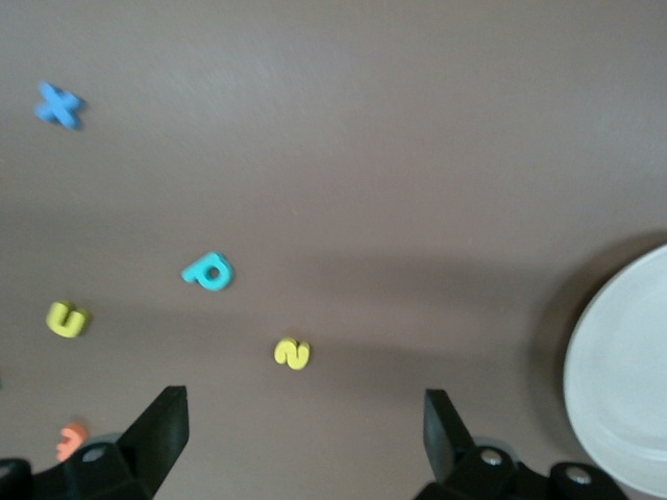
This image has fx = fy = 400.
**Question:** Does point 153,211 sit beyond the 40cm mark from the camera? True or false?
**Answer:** False.

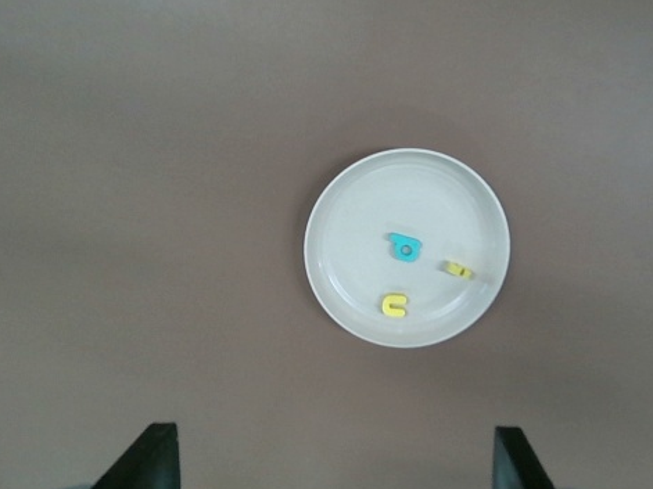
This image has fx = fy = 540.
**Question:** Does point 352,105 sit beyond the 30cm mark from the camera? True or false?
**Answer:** True.

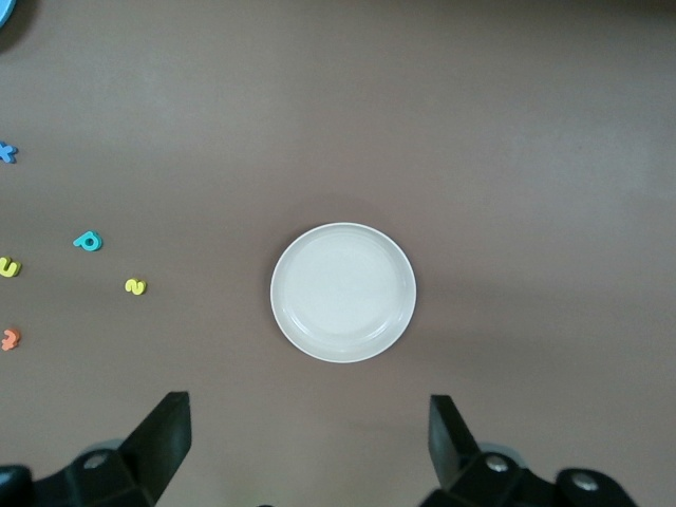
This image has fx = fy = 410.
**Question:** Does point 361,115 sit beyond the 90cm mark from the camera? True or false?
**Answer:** False.

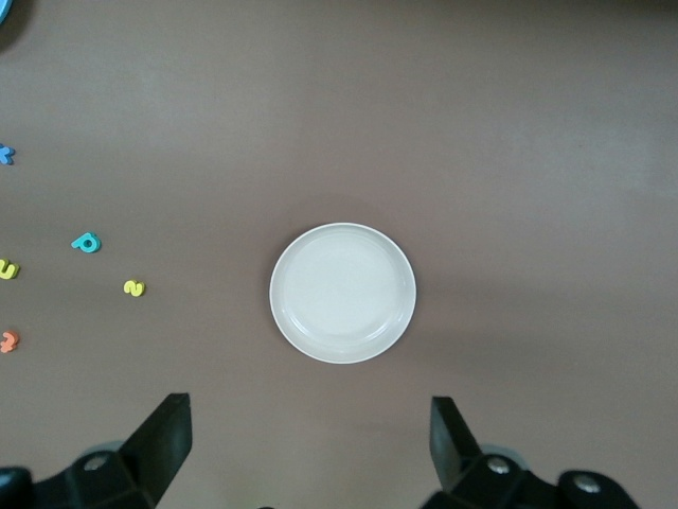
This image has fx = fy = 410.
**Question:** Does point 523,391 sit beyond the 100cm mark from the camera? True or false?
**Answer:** False.

